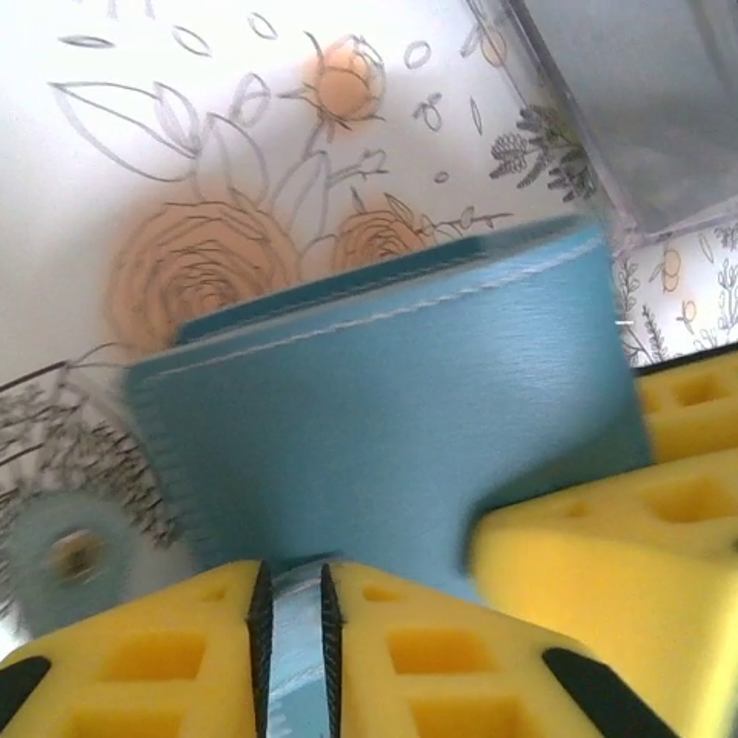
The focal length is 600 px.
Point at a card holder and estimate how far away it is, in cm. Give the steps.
Location: (357, 414)
Opposite edges: (172, 504), (629, 370)
Apparent size = √((629 − 172)² + (504 − 370)²) = 476 px
True size ≈ 7.3 cm
Distance = focal length × true size / apparent size = 600 × 7.3 / 476 = 9.2 cm
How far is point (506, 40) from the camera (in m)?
0.147
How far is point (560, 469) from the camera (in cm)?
9.4
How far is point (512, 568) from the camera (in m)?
0.092
